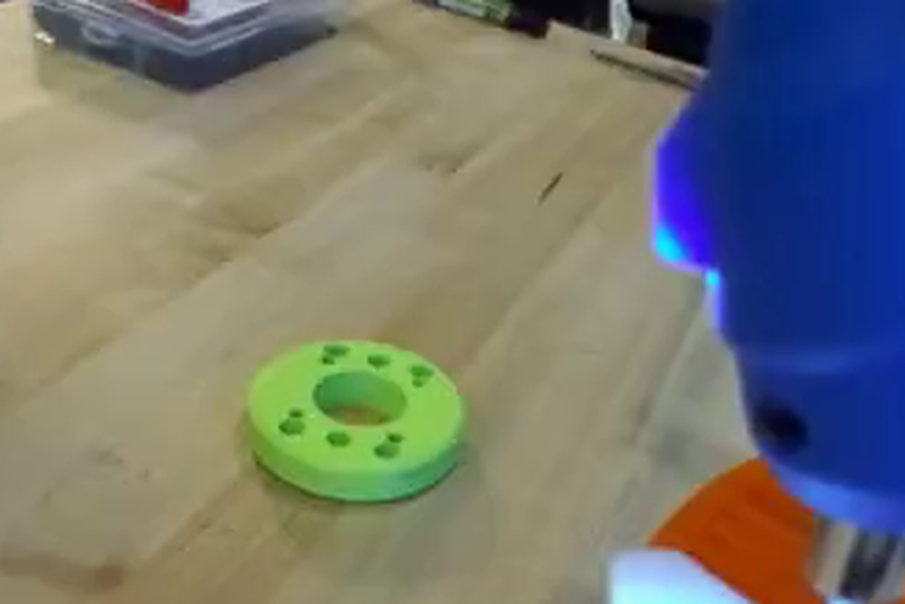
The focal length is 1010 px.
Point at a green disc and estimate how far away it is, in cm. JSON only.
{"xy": [355, 404], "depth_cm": 43.3}
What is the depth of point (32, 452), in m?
0.39
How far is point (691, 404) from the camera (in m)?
0.50
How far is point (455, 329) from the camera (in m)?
0.51
